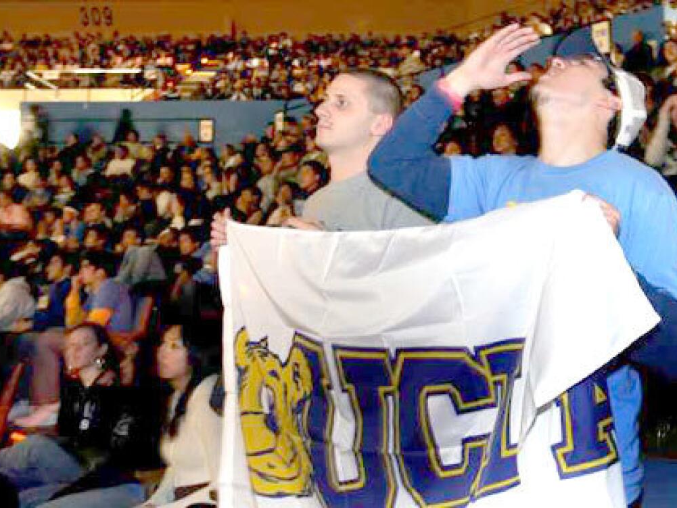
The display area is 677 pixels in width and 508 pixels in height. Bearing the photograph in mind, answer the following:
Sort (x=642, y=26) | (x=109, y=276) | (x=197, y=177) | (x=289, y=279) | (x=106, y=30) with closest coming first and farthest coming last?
(x=289, y=279) < (x=109, y=276) < (x=642, y=26) < (x=197, y=177) < (x=106, y=30)

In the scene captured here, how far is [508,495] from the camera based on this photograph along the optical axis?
1.91 meters

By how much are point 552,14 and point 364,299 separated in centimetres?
1684

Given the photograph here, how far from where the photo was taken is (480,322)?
77.8 inches

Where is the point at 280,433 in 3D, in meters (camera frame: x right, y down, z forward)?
(-0.13, 0.40, 2.26)

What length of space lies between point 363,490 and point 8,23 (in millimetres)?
26647

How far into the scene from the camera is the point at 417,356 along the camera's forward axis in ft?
6.64

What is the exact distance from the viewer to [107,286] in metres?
7.60

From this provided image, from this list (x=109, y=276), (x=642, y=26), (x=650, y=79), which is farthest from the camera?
(x=642, y=26)

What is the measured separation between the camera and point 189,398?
4133 mm

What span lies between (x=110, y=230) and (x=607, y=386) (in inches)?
356

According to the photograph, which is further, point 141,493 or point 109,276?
point 109,276

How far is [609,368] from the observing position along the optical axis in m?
2.01

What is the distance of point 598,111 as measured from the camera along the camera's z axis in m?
2.28

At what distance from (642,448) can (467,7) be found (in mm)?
22388

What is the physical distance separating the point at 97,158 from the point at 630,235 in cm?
1410

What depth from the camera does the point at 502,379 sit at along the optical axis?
1.94 meters

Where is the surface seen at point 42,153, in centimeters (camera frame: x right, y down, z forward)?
(-481, -164, 1645)

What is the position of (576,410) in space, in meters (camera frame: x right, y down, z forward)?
(0.46, 0.30, 1.94)

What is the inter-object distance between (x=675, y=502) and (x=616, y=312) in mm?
670

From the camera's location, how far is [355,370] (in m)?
2.10

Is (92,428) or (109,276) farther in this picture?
(109,276)

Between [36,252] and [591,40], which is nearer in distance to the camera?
[591,40]
